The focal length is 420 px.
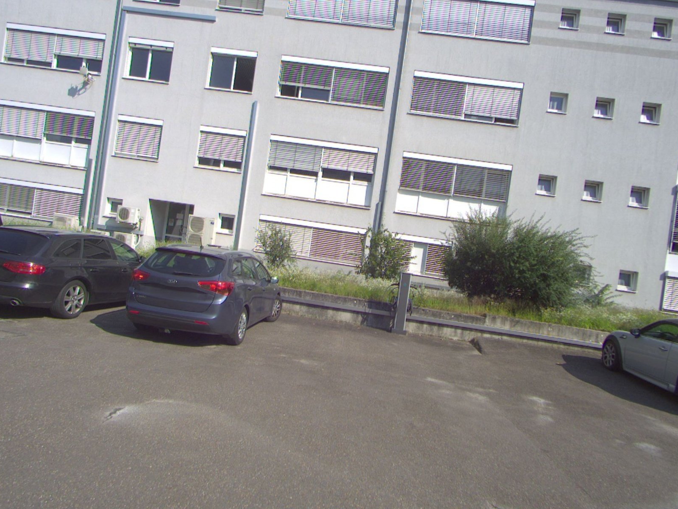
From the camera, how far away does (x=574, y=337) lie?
1065cm

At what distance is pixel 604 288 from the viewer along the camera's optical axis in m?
15.9

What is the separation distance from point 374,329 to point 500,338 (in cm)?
320

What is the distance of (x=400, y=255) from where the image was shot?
1371cm

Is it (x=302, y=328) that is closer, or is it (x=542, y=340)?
(x=302, y=328)

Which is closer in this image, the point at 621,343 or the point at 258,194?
the point at 621,343

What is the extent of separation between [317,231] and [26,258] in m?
12.3

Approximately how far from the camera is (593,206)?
1613cm

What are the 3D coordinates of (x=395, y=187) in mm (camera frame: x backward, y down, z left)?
(-16347, -2496, -2165)

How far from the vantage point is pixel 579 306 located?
1119 centimetres

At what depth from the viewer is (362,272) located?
1460 centimetres

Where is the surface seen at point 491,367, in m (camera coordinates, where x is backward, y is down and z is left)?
(-7.97, 2.05, -2.87)

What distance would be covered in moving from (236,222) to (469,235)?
8.92 metres

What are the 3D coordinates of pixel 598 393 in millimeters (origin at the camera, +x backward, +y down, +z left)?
(-7091, 2235, -4334)

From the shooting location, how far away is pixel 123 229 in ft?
54.2

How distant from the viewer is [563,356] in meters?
9.71

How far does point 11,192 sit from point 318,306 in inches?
580

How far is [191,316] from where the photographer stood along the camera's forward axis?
231 inches

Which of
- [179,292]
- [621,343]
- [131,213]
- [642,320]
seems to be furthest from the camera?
[131,213]

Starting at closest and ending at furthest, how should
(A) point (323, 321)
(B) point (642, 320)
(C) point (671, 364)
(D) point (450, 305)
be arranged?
(C) point (671, 364)
(A) point (323, 321)
(D) point (450, 305)
(B) point (642, 320)

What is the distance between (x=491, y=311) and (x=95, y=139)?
16.1 m

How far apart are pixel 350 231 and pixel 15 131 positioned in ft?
47.1

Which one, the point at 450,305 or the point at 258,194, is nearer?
the point at 450,305
